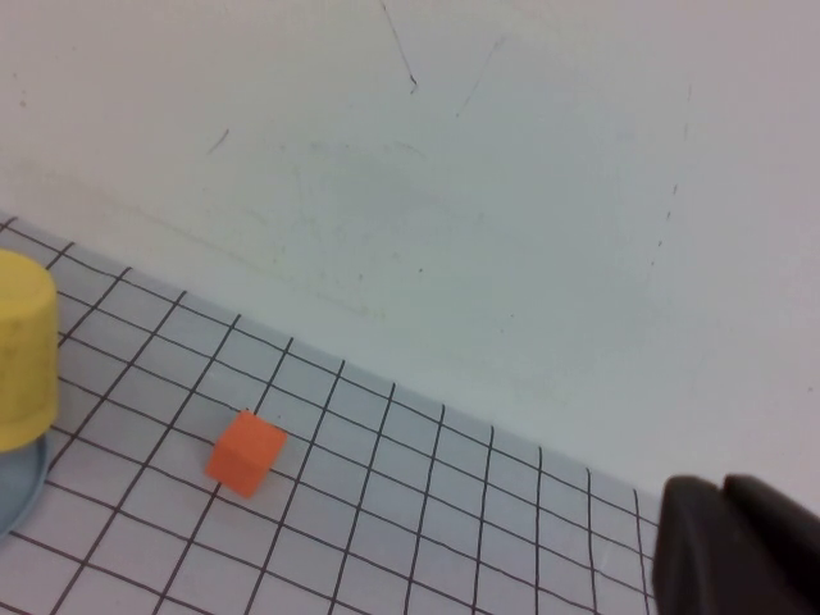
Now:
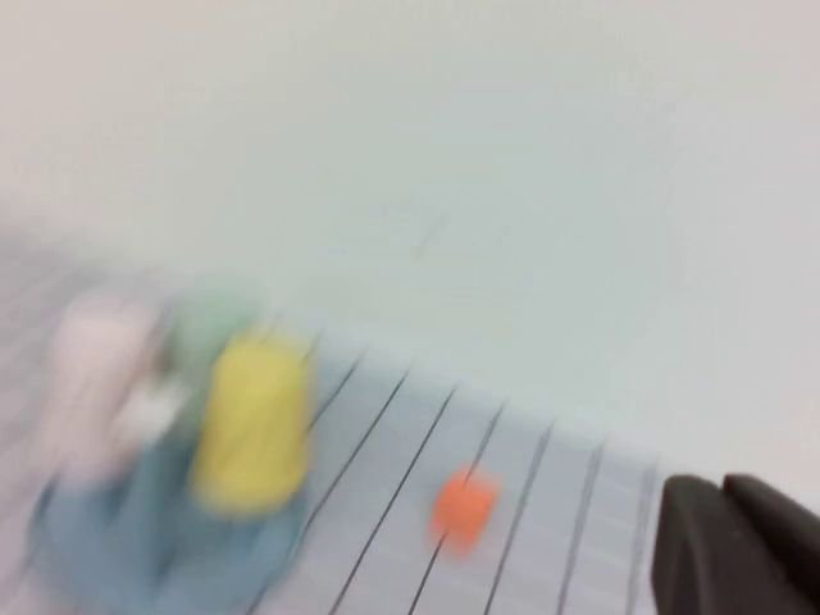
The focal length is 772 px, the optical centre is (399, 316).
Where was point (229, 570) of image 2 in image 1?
out of view
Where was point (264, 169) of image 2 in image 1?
out of view
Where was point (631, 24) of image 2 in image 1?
out of view
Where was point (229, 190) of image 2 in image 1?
out of view
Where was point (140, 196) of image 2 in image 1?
out of view
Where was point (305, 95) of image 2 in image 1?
out of view
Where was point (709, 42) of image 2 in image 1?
out of view
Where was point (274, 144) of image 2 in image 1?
out of view
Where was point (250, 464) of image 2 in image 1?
out of view
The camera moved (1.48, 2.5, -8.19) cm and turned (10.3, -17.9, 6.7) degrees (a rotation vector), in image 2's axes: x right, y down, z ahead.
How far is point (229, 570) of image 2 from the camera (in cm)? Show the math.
Match in image 1: out of view, so can't triangulate
Estimated depth ~ 45.4 cm
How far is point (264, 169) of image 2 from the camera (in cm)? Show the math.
Match in image 1: out of view, so can't triangulate
Estimated depth ~ 63.1 cm
